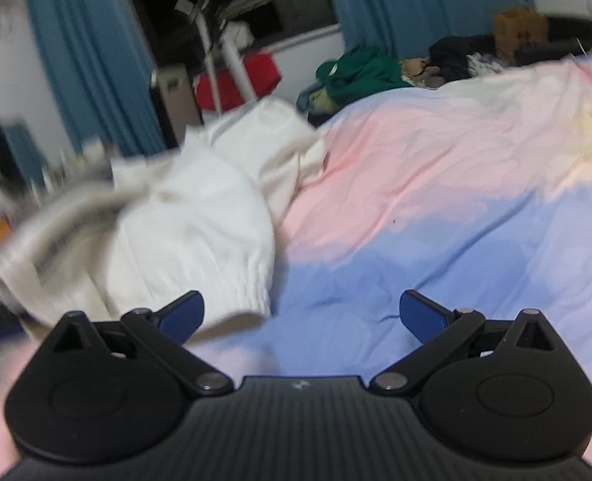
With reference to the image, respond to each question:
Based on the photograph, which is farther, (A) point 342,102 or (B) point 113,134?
(B) point 113,134

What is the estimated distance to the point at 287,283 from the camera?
29.1 cm

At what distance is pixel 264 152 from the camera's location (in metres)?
0.406

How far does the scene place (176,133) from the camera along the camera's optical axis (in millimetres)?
1040

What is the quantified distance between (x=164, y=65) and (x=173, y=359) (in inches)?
98.30

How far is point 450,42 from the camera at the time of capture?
1164 mm

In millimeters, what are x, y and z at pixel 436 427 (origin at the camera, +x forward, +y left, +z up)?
(46, -26, -36)

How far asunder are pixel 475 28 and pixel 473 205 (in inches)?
80.97

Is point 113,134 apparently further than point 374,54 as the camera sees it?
Yes

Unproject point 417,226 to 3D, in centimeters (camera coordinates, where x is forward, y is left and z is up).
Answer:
(28.6, -11.9, 1.3)

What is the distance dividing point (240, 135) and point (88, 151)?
194.3 centimetres

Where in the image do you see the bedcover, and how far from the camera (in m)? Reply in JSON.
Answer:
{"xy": [441, 232], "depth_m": 0.267}

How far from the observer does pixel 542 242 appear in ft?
0.684

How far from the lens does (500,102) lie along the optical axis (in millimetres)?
433

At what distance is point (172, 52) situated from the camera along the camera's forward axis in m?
1.935

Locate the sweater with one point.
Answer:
(190, 228)

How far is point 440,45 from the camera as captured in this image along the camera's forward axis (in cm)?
119.8

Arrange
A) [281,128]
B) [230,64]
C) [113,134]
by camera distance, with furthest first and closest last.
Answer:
1. [113,134]
2. [230,64]
3. [281,128]

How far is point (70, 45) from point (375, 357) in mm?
2617
